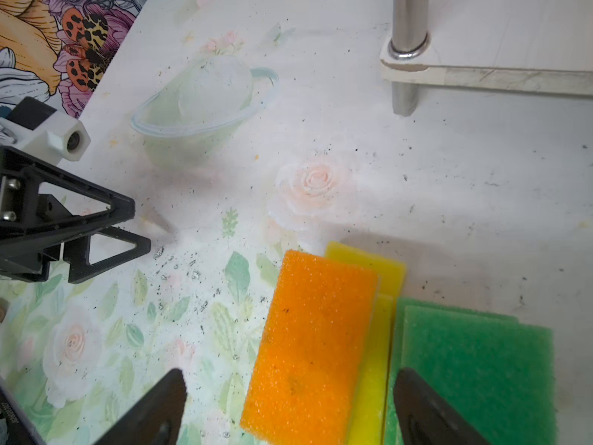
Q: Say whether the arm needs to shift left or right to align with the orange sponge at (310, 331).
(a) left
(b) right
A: (b) right
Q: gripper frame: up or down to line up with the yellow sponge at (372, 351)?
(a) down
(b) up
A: (a) down
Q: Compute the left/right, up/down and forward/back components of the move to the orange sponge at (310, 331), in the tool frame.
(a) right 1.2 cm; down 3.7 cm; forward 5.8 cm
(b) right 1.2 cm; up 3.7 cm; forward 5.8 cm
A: (a) right 1.2 cm; down 3.7 cm; forward 5.8 cm
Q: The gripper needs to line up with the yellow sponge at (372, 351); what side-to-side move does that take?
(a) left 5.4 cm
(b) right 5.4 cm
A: (b) right 5.4 cm
